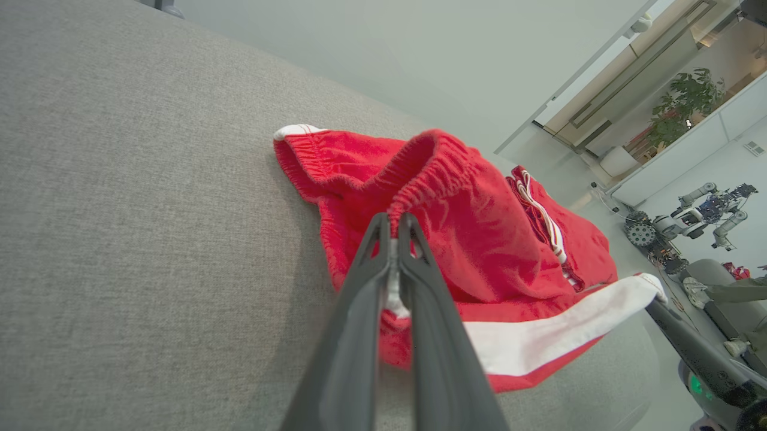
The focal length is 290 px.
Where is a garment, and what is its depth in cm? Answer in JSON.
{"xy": [497, 239], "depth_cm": 17.3}
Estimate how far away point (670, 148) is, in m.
2.388
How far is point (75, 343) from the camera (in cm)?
10.6
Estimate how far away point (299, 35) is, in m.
0.598
